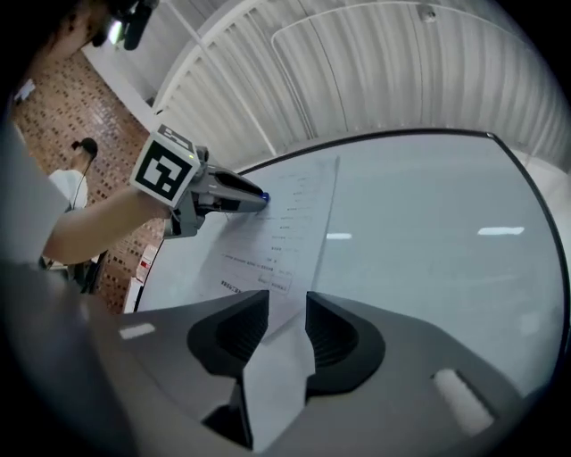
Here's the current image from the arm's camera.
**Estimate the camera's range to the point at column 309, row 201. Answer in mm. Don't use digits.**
One hundred seventy-six millimetres.

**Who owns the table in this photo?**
The photo doesn't show who owns the table, so I can't tell.

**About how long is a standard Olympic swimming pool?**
An Olympic swimming pool is 50 metres long.

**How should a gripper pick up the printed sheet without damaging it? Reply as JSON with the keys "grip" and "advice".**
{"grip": "light pinch at an edge", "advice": "Lift slowly and avoid pulling hard, so the sheet doesn't crease or tear."}

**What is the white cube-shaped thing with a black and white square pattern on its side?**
It is a marker cube with a printed black and white pattern, of the kind cameras use for tracking.

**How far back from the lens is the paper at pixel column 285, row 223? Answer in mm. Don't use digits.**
One hundred seventy-seven millimetres.

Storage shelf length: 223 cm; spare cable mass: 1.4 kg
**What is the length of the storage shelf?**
223 cm

